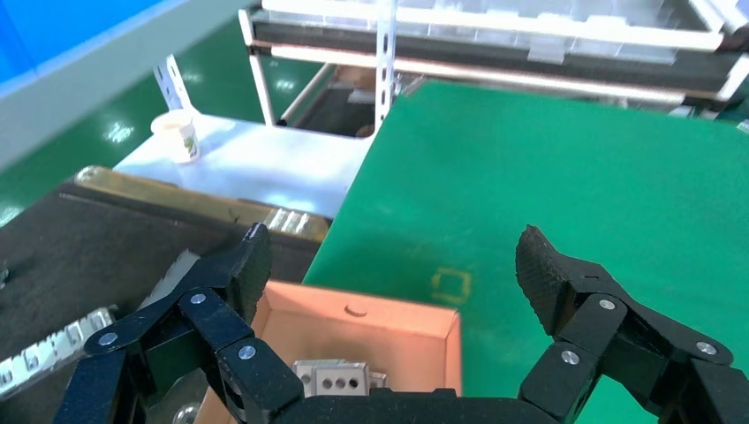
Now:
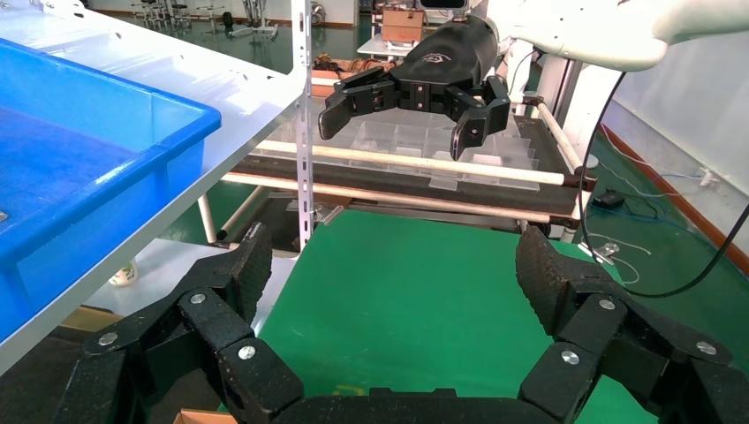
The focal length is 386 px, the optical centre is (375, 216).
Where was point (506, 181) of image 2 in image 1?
[630, 49]
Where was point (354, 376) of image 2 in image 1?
[457, 260]
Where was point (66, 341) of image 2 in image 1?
[136, 212]
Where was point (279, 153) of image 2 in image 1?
[345, 20]
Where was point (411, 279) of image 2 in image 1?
[517, 157]
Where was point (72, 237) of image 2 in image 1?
out of view
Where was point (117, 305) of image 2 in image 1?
[182, 181]
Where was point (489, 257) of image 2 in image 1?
[615, 136]
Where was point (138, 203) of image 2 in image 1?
out of view
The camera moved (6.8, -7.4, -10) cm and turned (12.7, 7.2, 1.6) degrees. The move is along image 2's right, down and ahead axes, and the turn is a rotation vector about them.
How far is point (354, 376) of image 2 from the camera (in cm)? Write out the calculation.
Same point in image 1: (457, 260)
Lens distortion: small
Without the rotation = (457, 260) rotated by (-12.7, -7.2, -1.6) degrees = (412, 347)
Shift in x = 412 - 354 = 58 px
Pixels from centre = 412 - 375 = 37 px
Depth = (focal length * move right - pixels from centre * move ahead) / shift = (386 * 6.8 - 37 * (-10)) / 58 = (2624.8 - (-370)) / 58 = 2994.8 / 58 = 51.6 cm
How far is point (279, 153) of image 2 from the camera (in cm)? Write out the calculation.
Same point in image 1: (345, 20)
Lens distortion: small
Without the rotation = (345, 20) rotated by (-12.7, -7.2, -1.6) degrees = (296, 117)
Shift in y = 117 - 153 = -36 px
Pixels from centre = 117 - 216 = -99 px
Depth = (focal length * move down - pixels from centre * move ahead) / shift = (386 * (-7.4) - (-99) * (-10)) / (-36) = (-2856.4 - 990) / (-36) = -3846.4 / (-36) = 106.8 cm
